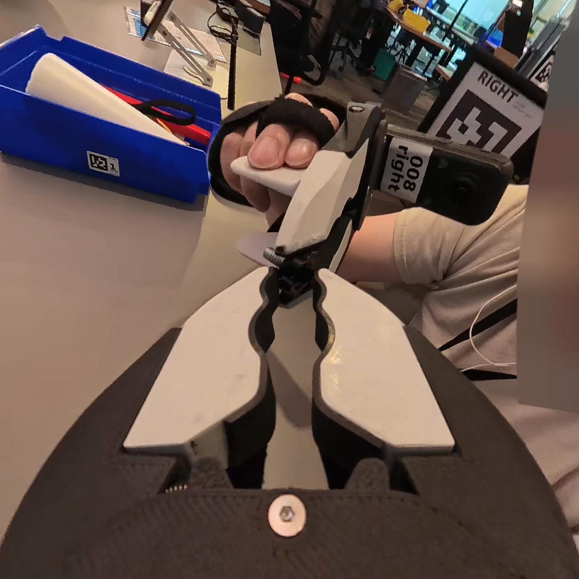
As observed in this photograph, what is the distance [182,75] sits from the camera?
0.884 meters

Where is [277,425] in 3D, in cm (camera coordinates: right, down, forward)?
(-1.3, 15.2, 35.4)

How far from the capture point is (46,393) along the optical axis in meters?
0.299

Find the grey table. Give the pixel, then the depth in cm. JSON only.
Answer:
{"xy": [40, 283], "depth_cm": 36.3}

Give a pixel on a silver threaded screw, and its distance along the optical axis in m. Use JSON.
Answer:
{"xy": [274, 256], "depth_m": 0.132}

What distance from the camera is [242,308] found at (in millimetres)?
102

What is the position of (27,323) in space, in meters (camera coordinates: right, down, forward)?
(-0.265, 0.036, 0.331)

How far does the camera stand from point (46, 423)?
0.285 m

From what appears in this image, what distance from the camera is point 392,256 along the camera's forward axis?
17.45 inches

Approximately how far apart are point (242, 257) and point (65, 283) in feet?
0.745

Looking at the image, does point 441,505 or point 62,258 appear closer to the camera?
point 441,505

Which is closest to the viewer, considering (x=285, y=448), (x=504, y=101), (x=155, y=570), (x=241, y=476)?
(x=155, y=570)

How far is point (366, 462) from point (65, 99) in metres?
0.532

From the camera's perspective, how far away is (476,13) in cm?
476.2

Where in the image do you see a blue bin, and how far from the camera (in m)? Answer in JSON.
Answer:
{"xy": [82, 143], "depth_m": 0.445}

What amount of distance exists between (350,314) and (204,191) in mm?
466

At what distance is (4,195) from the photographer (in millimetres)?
419

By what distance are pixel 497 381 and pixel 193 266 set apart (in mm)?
408

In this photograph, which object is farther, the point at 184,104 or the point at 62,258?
the point at 184,104

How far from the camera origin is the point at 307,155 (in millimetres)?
155
